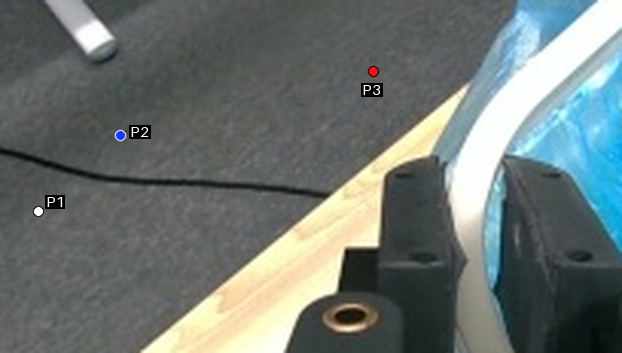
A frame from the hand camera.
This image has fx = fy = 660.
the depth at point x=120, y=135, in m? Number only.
1.40

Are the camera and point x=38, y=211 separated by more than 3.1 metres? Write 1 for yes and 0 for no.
0

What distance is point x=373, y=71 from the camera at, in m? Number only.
1.36

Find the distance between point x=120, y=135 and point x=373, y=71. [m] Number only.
0.52

